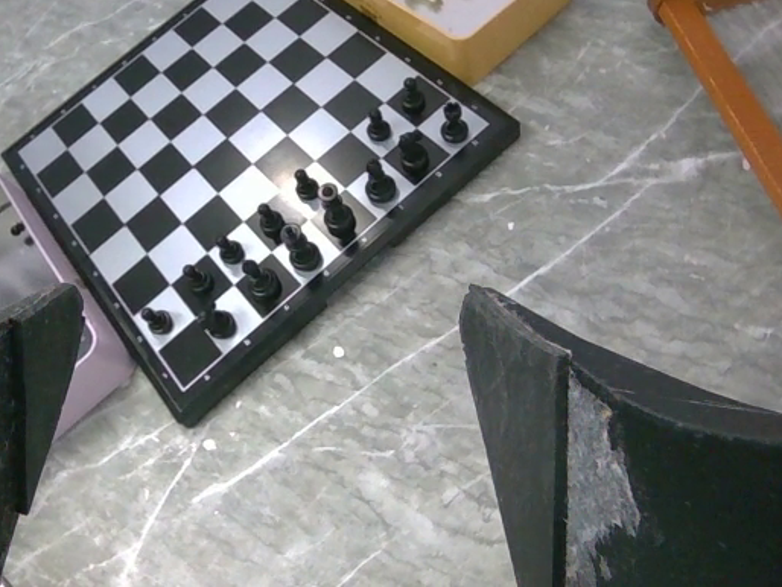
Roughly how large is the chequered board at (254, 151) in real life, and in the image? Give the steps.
Real span ≈ 27.5 cm
Opposite edges: (94, 293), (386, 35)
Apparent span = √((386 − 94)² + (293 − 35)²) = 390 px
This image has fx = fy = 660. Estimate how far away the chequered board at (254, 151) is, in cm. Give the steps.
Depth = focal length × real span ÷ apparent span = 660 × 27.5 ÷ 390 = 46.5 cm
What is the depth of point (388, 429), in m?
0.371
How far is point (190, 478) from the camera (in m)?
0.388
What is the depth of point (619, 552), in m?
0.077
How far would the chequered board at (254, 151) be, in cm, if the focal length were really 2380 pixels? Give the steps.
Depth = focal length × real span ÷ apparent span = 2380 × 27.5 ÷ 390 = 167.8 cm
